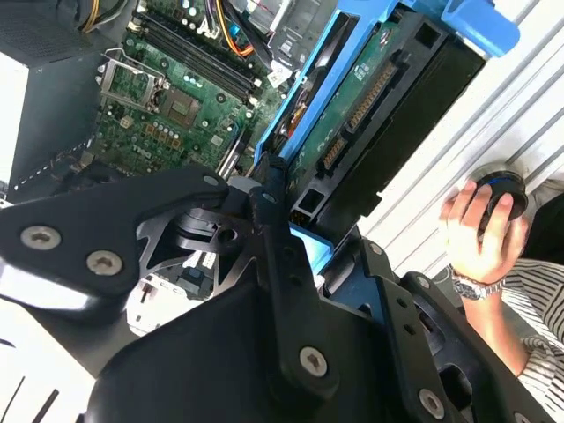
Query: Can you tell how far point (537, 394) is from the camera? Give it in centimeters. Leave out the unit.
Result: 60.2
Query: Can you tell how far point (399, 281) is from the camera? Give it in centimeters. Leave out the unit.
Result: 12.0
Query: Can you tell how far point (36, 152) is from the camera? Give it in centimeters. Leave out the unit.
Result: 36.2
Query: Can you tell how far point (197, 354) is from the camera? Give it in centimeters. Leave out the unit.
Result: 6.3
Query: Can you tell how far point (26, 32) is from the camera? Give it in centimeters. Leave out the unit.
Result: 32.1
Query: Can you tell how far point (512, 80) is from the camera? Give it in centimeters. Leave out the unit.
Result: 39.7
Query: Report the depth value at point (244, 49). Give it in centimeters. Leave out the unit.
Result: 35.7
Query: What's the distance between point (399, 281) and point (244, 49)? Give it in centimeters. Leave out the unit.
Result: 31.3
